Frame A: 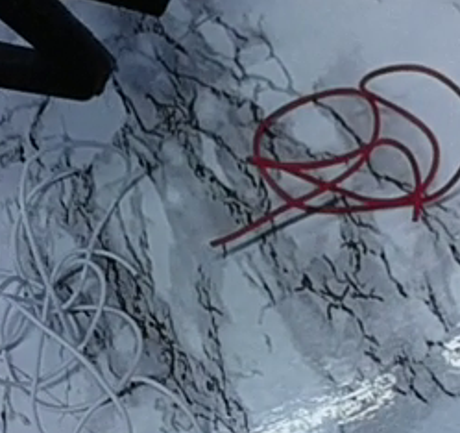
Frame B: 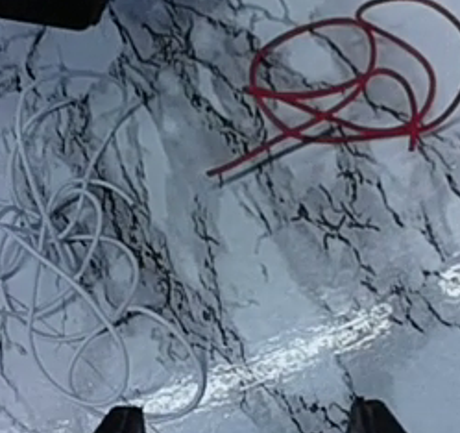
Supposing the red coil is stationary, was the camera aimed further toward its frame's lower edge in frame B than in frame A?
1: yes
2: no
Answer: 1: yes
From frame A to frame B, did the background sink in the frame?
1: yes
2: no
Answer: 2: no
